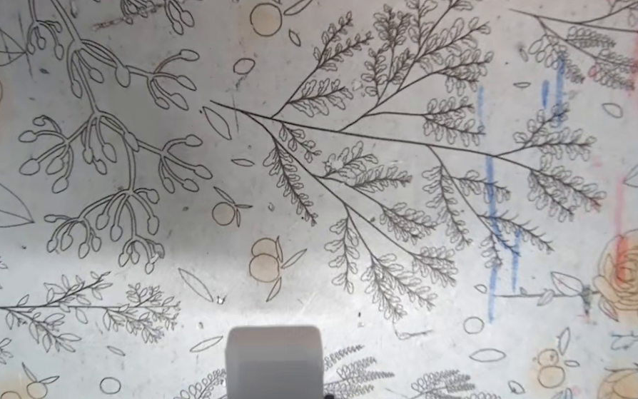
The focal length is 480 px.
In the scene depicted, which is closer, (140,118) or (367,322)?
(140,118)

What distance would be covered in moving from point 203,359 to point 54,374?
4.7cm

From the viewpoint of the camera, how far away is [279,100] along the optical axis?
0.451 feet

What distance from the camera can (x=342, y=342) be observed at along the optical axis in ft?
0.522

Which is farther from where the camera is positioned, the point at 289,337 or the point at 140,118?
the point at 140,118

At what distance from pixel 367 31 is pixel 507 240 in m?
0.075

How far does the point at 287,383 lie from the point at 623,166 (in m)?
0.126

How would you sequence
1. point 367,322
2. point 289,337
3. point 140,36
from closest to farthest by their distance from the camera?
point 289,337 < point 140,36 < point 367,322

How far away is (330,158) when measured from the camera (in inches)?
5.66

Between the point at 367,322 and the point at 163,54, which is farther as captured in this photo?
the point at 367,322

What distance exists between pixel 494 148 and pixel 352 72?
0.048 meters

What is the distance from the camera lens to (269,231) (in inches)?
5.78

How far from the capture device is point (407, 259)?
15.5cm

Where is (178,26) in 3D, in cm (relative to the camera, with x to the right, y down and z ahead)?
(-4.0, -4.6, 12.8)

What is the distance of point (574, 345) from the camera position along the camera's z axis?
17.2 cm

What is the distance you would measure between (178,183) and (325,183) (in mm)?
44

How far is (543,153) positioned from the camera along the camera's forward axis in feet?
0.502

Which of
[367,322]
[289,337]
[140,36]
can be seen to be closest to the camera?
[289,337]

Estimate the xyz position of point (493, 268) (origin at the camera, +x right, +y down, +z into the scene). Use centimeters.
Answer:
(5.3, 1.9, 16.0)

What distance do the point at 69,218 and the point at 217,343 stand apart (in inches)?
2.28

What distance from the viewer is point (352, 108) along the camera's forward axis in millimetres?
141

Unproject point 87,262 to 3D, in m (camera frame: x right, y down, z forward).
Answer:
(-0.070, 0.018, 0.140)

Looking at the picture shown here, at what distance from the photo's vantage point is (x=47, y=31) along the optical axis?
0.122m
